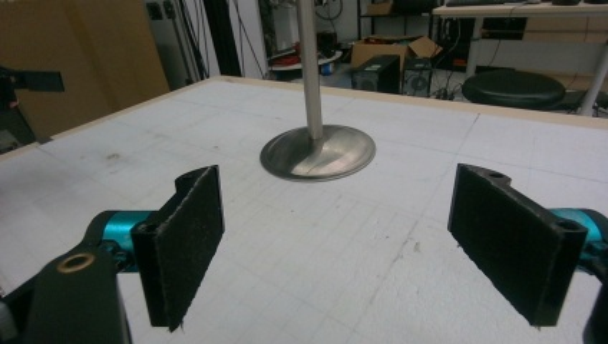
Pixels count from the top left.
<question>Let me know the depth of the surface at 481,42. Round it.</question>
<answer>1.75 meters</answer>
<question>Could you estimate how far the surface at 597,187 is from the camera? Round it.</question>
<answer>0.29 meters</answer>
<question>Tell me the distance from the camera to the surface at 205,139. Round it.</question>
<answer>0.48 meters</answer>
<question>What depth would a depth sensor at the camera report for the surface at 336,60? Round it.</question>
<answer>3.43 meters</answer>
<question>How far does the camera sit from the surface at 297,324? Round it.</question>
<answer>0.20 meters</answer>
